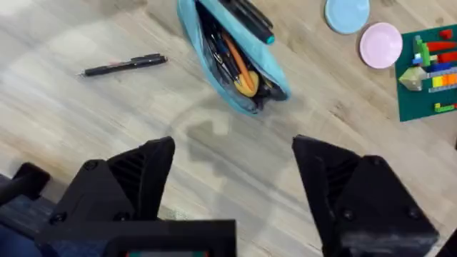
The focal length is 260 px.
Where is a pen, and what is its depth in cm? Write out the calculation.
Location: (125, 66)
Edges: (82, 75), (166, 56)
Span in the image = √((166 - 82)² + (75 - 56)²) = 86 px
Actual span ≈ 13.6 cm
Distance = focal length × actual span / span in the image = 260 × 13.6 / 86 = 41.1 cm
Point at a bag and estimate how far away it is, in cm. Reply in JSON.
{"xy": [232, 61], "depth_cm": 41.3}
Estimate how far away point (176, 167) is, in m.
0.463
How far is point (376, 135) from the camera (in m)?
0.496
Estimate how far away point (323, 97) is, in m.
0.474
